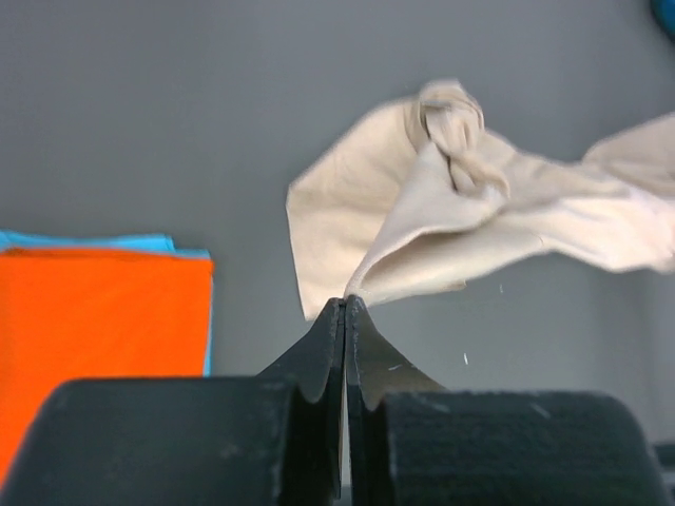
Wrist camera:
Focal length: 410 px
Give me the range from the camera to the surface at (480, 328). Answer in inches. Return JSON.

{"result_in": 18.4}

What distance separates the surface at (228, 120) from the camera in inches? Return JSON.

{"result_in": 17.4}

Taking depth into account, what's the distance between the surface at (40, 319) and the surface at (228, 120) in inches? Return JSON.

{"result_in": 10.3}

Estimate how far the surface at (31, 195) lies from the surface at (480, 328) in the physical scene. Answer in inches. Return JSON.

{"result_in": 19.4}

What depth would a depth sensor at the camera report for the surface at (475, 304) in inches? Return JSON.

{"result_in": 18.4}

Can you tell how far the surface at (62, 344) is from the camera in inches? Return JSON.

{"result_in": 14.4}

